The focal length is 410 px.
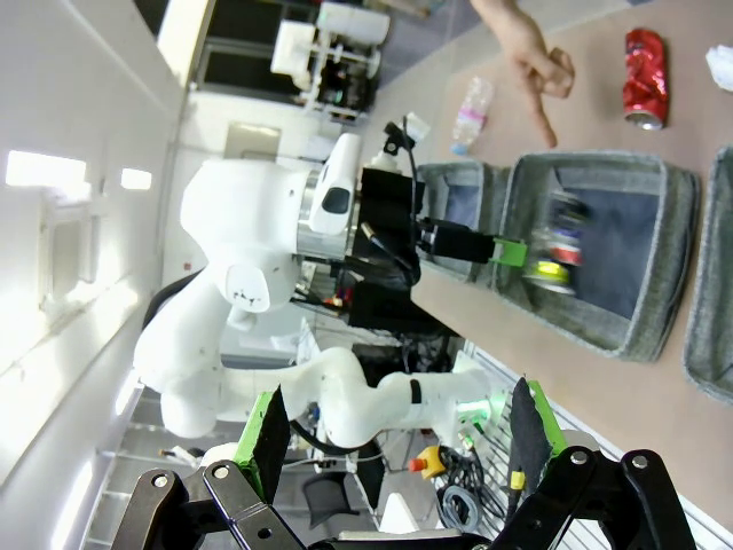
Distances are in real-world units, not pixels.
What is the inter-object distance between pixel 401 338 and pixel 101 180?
8.990ft

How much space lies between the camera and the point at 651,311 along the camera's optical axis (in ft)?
1.174

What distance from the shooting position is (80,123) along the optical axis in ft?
7.638

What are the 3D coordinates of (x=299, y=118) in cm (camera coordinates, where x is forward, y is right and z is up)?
(590.6, -96.3, 247.6)

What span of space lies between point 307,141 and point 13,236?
487.3 centimetres

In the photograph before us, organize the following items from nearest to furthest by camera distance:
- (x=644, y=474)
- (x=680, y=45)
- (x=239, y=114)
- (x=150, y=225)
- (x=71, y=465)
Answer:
1. (x=644, y=474)
2. (x=680, y=45)
3. (x=71, y=465)
4. (x=150, y=225)
5. (x=239, y=114)

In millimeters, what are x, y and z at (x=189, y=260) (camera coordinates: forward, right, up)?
(5936, -2609, 362)

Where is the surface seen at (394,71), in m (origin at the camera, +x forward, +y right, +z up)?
(4.319, 0.342, 2.396)

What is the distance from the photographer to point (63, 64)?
1.852 m

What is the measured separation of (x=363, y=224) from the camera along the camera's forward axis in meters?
0.386

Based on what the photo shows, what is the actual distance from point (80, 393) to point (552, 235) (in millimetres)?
3438

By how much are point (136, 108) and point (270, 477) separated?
4469mm

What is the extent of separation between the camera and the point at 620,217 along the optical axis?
47.0 cm

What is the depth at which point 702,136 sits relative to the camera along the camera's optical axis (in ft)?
1.124

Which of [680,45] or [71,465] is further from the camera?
[71,465]

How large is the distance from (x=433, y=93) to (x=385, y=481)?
3020 millimetres

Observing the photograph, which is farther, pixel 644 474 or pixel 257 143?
pixel 257 143

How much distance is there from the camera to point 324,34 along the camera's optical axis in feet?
14.422

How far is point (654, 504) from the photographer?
2.97 inches

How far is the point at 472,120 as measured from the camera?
815 mm

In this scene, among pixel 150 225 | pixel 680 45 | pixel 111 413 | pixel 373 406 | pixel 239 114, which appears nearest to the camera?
pixel 680 45

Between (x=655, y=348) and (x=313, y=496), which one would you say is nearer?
(x=655, y=348)

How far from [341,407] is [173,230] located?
5798 mm
